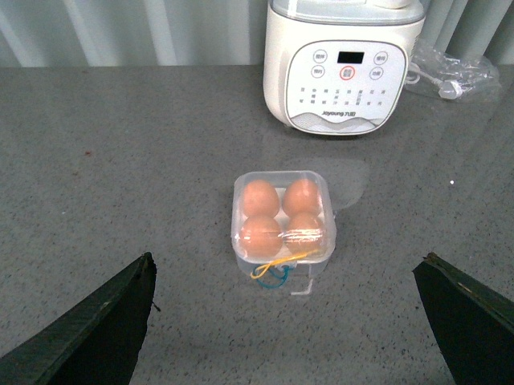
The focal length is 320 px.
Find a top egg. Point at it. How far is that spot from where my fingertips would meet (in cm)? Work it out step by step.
Where the fingertips would meet: pixel (284, 265), depth ≈ 10.2 cm
Top egg: pixel (261, 200), depth ≈ 32.3 cm
Ahead = object depth - fingertip depth = 32.3 - 10.2 = 22.1 cm
Right of the fingertips ≈ -0.4 cm
Down from the fingertips ≈ -1.8 cm
Distance = √(ahead² + right² + down²) = √(22.1² + (-0.4)² + (-1.8)²) = 22.2 cm
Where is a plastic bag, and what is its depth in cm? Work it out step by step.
Position in the image: (438, 75)
Opposite edges: (449, 99), (460, 59)
Apparent size = √((460 - 449)² + (99 - 59)²) = 41 px
True size ≈ 7.0 cm
Depth = focal length · true size / apparent size = 320 · 7.0 / 41 = 54.6 cm
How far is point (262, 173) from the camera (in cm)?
33.9
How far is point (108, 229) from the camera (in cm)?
36.9
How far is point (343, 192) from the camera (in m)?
0.415
